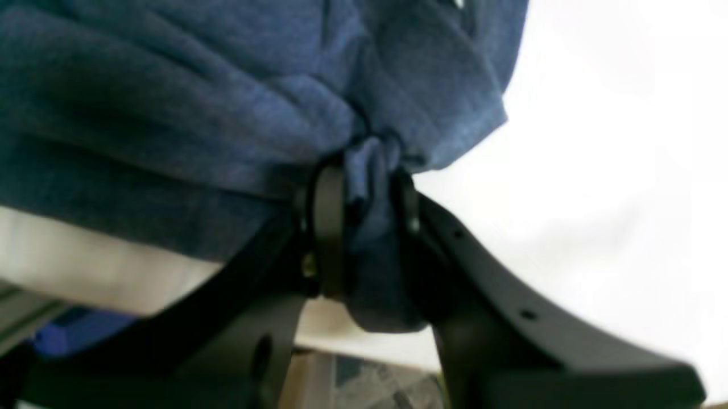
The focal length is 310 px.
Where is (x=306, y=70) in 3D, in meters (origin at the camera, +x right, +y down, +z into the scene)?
(-0.021, -0.049, 0.112)

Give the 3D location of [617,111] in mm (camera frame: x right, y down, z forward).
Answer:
(126, -47, 154)

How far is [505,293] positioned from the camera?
6.1 cm

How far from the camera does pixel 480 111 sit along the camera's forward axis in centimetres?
12.2

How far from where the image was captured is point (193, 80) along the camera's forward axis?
104 mm

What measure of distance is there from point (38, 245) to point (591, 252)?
0.264 meters

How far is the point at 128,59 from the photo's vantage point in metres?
0.097

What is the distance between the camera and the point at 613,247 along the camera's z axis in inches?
6.54

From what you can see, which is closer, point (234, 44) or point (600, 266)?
point (234, 44)

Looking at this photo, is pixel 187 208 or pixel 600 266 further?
pixel 600 266

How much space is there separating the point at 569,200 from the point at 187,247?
0.576 ft

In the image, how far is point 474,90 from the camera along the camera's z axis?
121 mm

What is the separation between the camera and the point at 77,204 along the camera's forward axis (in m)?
0.107

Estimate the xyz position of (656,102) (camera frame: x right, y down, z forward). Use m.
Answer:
(0.147, -0.052, 0.155)

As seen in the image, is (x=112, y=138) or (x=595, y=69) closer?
(x=112, y=138)

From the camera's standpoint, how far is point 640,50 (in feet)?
0.492

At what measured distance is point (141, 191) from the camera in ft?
0.358

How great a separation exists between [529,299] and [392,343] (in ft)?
0.355

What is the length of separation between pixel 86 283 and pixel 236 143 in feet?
0.334

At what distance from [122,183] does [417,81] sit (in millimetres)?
113
